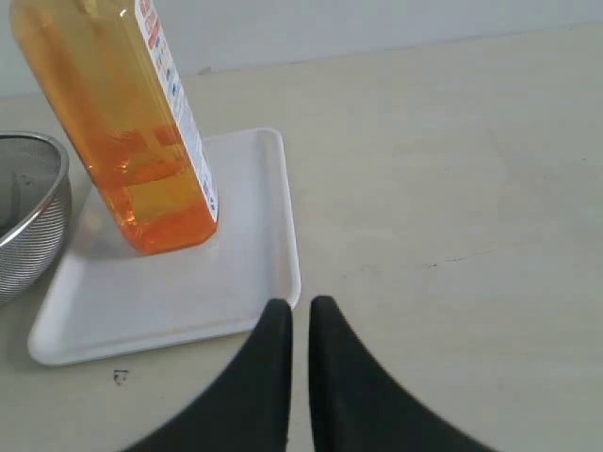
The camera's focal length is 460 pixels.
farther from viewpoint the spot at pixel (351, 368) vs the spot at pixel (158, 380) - the spot at pixel (158, 380)
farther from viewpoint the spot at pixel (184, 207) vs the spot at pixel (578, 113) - the spot at pixel (578, 113)
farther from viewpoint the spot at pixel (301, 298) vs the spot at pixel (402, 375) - the spot at pixel (301, 298)
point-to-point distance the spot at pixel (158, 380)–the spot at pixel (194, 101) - 39.9 cm
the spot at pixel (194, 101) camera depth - 60.5 cm
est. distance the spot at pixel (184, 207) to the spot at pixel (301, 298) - 11.4 cm
